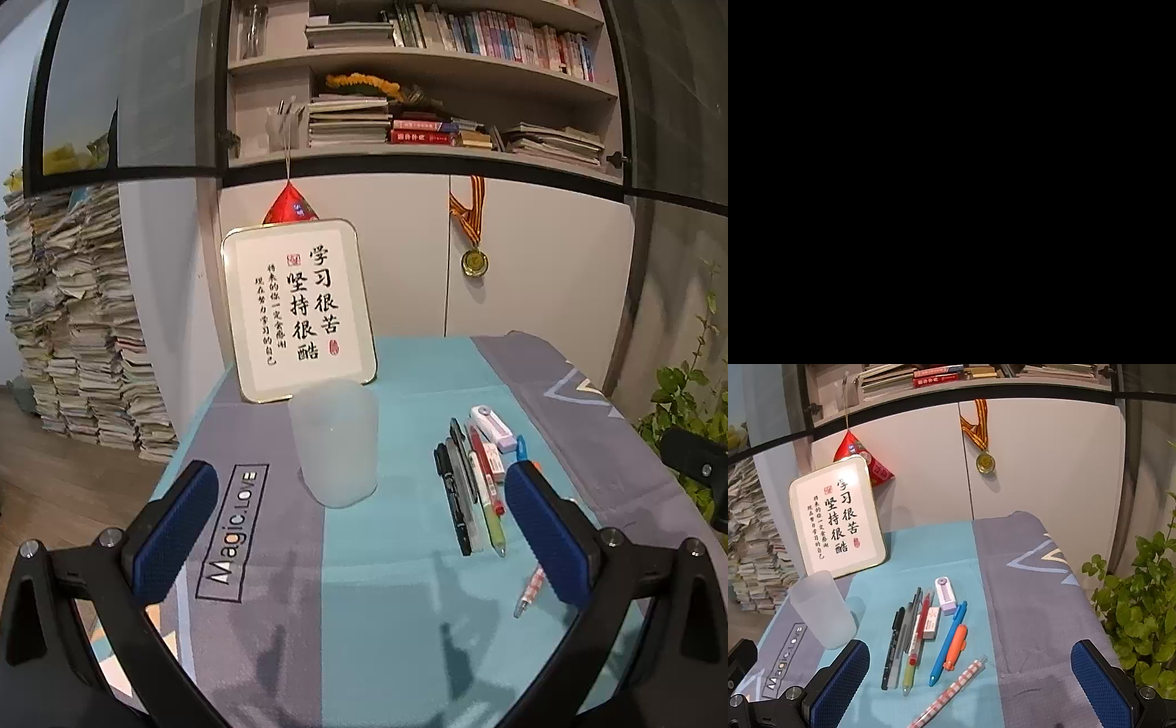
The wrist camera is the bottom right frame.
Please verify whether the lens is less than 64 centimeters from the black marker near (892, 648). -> Yes.
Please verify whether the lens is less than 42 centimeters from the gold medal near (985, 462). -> No.
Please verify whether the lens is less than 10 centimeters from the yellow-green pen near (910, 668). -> No.
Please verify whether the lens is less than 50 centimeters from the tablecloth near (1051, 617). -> Yes.
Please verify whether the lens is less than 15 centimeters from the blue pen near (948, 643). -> No.
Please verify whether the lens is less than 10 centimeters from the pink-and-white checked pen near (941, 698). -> No.
